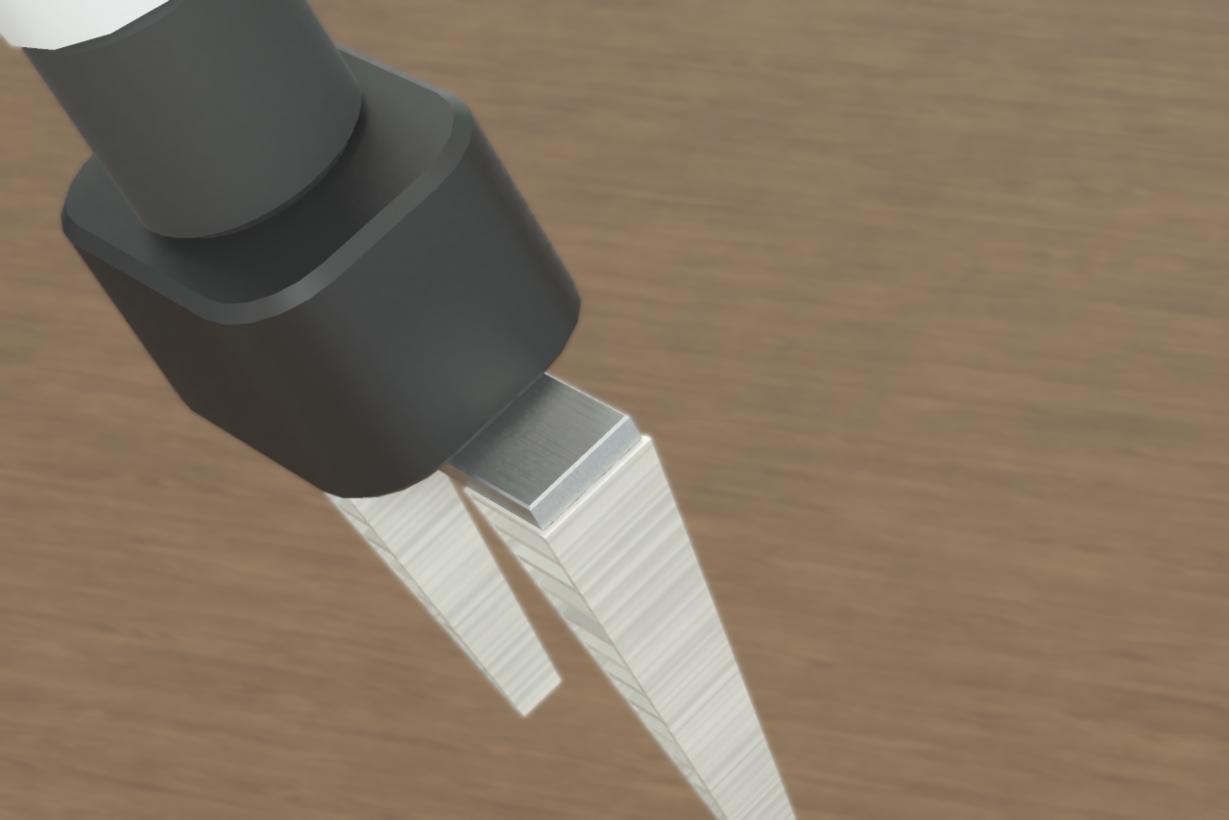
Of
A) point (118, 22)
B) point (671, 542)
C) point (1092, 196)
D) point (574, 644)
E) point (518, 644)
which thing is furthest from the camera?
point (1092, 196)

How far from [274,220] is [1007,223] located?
2.41 meters

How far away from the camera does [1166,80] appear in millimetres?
3216

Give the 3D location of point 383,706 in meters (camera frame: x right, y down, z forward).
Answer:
(-0.151, 0.194, 2.574)

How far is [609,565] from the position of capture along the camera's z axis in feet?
2.19

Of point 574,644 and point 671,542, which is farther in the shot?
point 574,644

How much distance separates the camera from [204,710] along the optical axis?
259.0 cm

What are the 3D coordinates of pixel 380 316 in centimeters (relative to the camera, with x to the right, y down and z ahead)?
(-3.9, -1.5, 64.9)

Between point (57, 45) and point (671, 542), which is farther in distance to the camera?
point (671, 542)

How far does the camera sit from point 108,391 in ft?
9.69

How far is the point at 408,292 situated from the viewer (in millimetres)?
651

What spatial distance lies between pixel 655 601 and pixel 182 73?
0.12 metres

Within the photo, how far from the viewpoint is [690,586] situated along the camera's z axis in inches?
26.99

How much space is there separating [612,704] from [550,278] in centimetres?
189.2

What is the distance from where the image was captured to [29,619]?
270.0cm

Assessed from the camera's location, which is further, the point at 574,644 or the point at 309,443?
the point at 574,644

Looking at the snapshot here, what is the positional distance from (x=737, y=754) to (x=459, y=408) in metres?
0.10

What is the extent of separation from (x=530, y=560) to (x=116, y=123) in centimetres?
10.5

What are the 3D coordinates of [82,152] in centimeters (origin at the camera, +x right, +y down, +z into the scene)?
(-44.5, -21.6, 329.2)

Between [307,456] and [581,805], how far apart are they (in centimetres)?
181.2

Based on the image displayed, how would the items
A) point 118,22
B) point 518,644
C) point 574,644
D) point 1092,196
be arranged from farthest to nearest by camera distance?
point 1092,196, point 574,644, point 518,644, point 118,22

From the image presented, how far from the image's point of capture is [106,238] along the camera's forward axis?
67.7 centimetres

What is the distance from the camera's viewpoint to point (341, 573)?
271.2 cm
